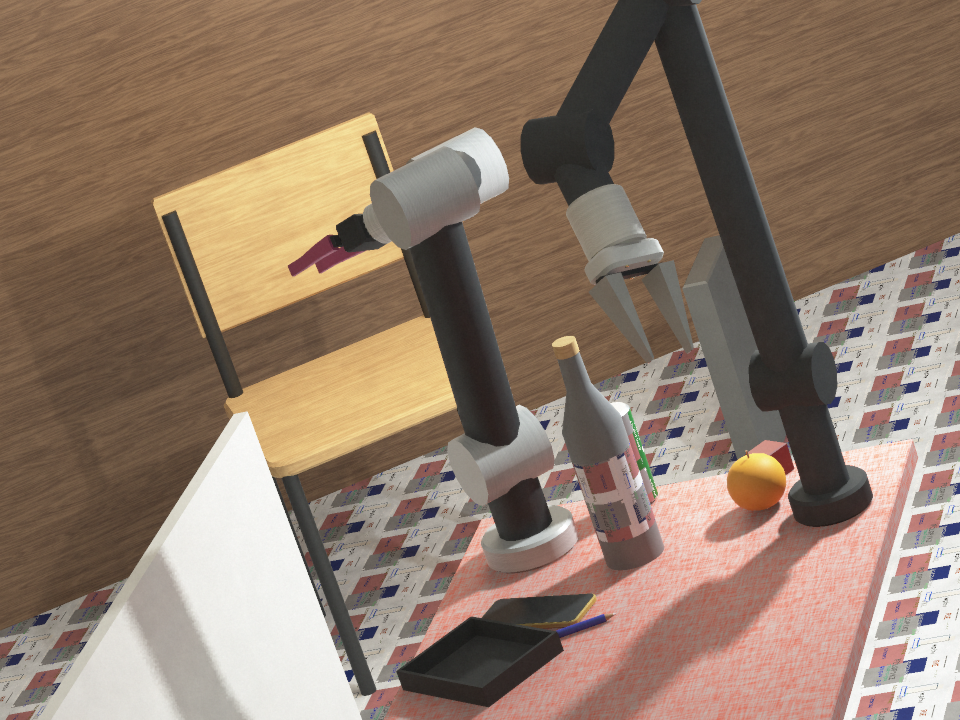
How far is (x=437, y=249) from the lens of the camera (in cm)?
470.9

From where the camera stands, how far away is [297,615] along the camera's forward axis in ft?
16.822

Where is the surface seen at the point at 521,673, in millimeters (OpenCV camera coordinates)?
(49, 373, 4596)

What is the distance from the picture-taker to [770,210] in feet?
25.033

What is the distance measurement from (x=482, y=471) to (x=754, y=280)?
45.0 cm

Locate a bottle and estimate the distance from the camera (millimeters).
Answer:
(606, 467), 4739 millimeters

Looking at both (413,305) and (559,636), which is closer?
(559,636)

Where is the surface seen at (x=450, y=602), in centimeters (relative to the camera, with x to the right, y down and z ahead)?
(-3.7, 30.6, 486.8)

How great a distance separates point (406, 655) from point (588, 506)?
2.030 metres

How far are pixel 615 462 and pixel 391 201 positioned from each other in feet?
1.391

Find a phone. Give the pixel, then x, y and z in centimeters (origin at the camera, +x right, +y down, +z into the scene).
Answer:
(542, 610), at (7.7, 30.7, 474.2)

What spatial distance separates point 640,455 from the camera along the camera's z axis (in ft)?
16.160

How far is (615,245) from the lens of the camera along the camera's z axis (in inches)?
173.70

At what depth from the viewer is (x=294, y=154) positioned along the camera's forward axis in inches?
266.64

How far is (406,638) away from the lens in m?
6.830

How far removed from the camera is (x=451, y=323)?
4.758 metres

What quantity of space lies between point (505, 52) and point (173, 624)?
9.247ft

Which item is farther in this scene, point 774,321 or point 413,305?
point 413,305

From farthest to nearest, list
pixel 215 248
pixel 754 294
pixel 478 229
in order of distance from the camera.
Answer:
1. pixel 478 229
2. pixel 215 248
3. pixel 754 294
